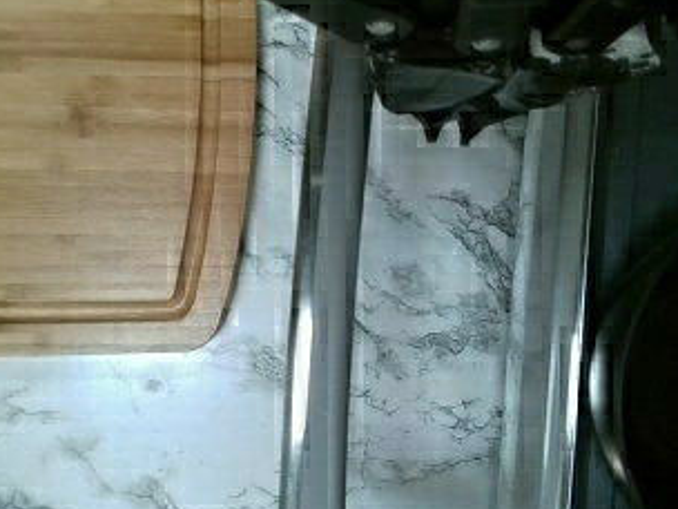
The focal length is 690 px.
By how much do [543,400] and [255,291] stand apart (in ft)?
0.476

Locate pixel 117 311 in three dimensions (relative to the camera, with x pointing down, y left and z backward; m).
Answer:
(0.026, 0.101, -0.313)

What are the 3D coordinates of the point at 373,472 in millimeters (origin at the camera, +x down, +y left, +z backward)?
(108, -17, -343)

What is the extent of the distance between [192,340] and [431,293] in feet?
0.395

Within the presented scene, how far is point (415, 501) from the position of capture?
344mm

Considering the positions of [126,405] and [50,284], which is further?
[126,405]

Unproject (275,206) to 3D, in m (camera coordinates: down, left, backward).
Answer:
(-0.024, 0.032, -0.342)

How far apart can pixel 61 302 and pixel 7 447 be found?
77mm

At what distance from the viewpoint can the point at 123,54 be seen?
1.040 ft

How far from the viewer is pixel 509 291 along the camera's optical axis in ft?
1.156

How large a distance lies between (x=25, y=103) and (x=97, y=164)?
1.64 inches

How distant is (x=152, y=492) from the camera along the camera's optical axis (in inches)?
13.05

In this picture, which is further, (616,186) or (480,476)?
(480,476)

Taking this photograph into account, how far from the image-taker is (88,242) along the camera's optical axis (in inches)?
12.30

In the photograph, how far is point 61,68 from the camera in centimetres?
31.3

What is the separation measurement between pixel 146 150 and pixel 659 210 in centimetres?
23.9

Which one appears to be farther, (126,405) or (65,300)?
(126,405)

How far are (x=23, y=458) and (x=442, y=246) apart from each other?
0.227m

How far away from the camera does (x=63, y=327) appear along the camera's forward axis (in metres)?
0.310

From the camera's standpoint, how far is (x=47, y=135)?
312 millimetres

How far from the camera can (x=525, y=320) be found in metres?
0.342
